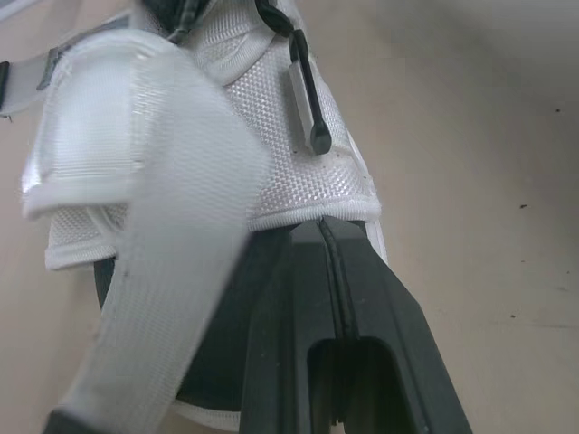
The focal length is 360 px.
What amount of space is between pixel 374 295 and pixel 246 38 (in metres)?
0.103

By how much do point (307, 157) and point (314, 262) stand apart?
46mm

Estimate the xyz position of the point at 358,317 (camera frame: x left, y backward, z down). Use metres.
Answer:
(-0.011, -0.060, 0.017)

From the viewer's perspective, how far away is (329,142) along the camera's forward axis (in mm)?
105

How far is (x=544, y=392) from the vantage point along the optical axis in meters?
0.099

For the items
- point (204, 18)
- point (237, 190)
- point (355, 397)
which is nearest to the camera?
point (355, 397)

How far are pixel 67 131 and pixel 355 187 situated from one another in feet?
0.286

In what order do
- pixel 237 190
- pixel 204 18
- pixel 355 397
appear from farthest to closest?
pixel 204 18 → pixel 237 190 → pixel 355 397

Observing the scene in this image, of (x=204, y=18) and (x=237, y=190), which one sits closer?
(x=237, y=190)

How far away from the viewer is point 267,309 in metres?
0.063

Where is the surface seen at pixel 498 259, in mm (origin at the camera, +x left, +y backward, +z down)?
(-72, -123, 15)

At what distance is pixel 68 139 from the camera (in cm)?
10.2

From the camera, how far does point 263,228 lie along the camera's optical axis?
9.6 centimetres

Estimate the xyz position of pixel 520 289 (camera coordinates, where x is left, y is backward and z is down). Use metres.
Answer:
(-0.075, -0.115, 0.024)

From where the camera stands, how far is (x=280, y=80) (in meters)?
0.119

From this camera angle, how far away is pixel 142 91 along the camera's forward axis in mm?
99

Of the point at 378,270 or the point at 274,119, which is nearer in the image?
the point at 378,270

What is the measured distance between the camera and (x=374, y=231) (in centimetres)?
11.9

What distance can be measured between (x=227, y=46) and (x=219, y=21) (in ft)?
0.038

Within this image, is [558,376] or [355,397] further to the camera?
[558,376]

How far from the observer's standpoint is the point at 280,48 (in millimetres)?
125

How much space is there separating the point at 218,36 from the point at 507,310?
0.443ft
